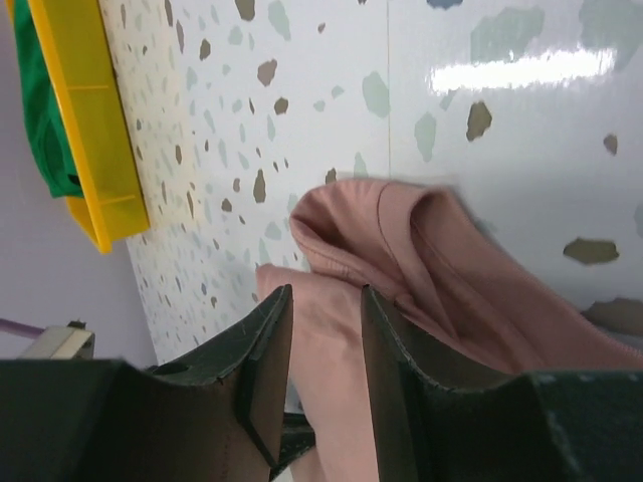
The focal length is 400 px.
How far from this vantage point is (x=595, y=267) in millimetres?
113

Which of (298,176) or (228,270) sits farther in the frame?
(228,270)

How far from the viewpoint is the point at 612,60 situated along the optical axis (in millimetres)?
96

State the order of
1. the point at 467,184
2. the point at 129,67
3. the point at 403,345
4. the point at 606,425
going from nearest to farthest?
the point at 606,425
the point at 403,345
the point at 467,184
the point at 129,67

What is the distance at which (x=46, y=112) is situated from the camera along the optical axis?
477 mm

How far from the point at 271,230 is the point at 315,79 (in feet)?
0.34

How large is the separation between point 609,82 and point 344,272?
0.376 feet

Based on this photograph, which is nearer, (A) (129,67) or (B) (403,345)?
(B) (403,345)

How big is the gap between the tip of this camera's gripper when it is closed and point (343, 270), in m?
0.03

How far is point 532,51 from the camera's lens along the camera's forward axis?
0.11m

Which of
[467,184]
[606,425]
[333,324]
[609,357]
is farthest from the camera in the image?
[333,324]

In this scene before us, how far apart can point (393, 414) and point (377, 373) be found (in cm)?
2.3

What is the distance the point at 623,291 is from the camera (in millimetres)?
109

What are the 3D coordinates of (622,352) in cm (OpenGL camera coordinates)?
(8.2, -3.0, -11.0)

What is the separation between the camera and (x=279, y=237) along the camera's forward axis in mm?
250

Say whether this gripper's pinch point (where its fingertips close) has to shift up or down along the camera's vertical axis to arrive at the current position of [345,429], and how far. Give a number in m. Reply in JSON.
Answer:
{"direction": "down", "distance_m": 0.083}

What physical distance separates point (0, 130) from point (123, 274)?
0.28m

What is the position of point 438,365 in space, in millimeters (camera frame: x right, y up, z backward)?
(21, -22, -75)

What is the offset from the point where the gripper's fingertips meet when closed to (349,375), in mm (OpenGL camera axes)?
(11, -46, -48)

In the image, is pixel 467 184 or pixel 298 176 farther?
pixel 298 176

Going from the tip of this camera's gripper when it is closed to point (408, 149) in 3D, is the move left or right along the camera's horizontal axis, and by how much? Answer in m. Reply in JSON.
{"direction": "right", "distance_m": 0.032}

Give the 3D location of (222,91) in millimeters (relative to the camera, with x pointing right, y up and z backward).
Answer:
(-69, 101, -255)

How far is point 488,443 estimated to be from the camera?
0.04m

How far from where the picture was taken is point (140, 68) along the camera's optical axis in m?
0.37

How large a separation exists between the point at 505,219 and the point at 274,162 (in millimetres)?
140

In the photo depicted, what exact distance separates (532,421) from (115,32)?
49.0 centimetres

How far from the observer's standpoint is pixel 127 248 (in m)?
0.69
